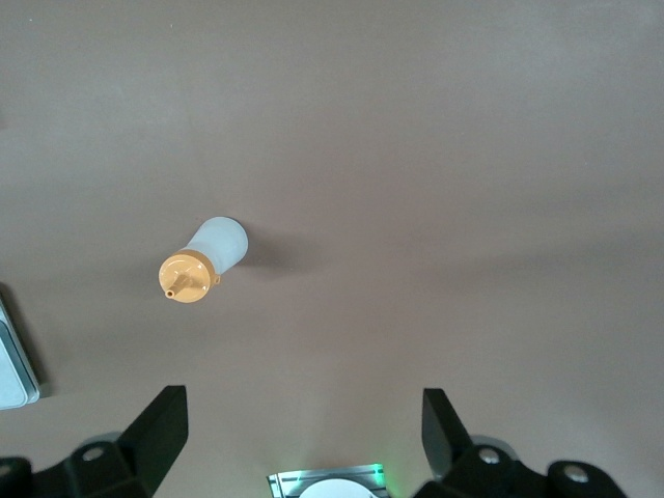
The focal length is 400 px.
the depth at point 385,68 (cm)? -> The camera is 49.5 centimetres from point 385,68.
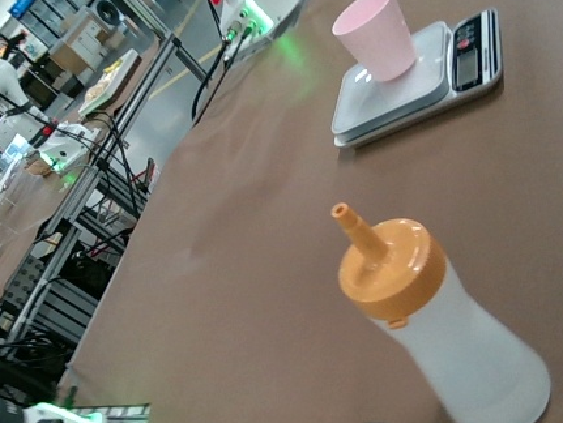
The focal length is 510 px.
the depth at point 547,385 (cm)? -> The camera is 31.6 centimetres from point 547,385.
